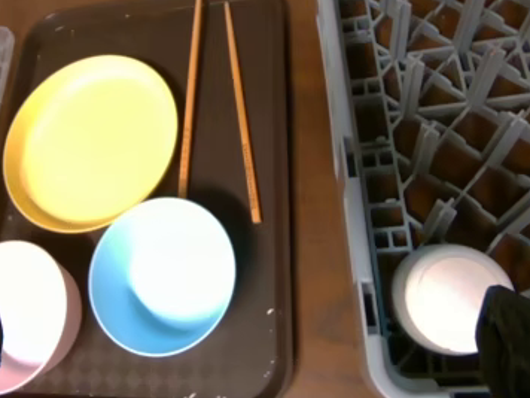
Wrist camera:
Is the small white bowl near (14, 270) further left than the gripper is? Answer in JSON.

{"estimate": true}

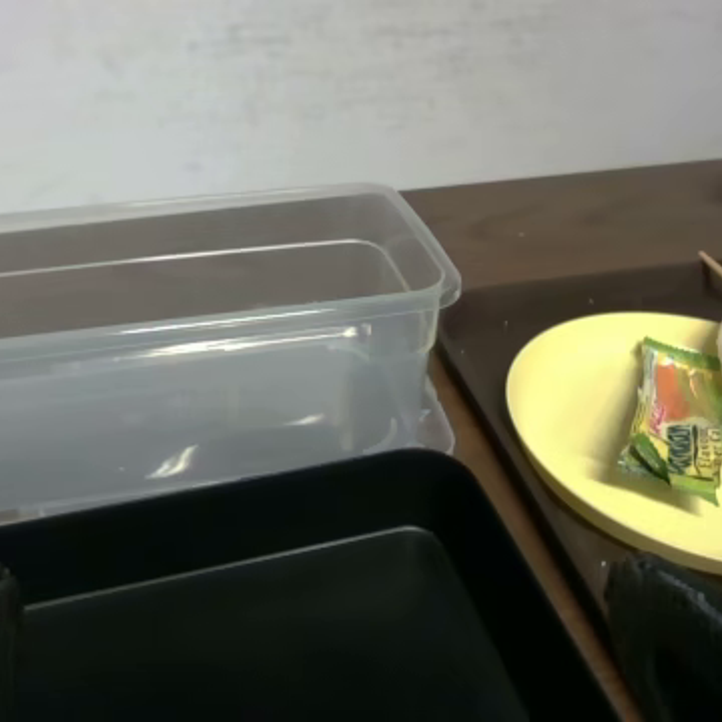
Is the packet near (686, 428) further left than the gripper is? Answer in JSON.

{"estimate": false}

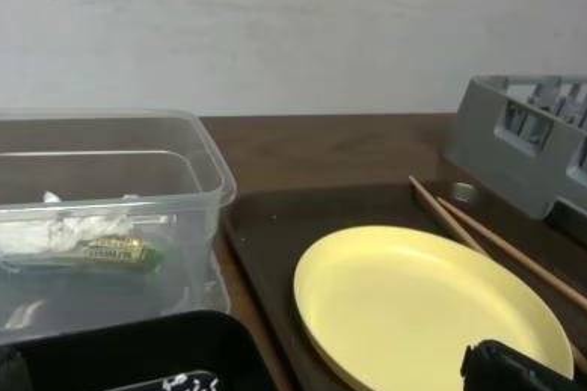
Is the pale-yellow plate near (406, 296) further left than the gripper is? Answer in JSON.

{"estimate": false}

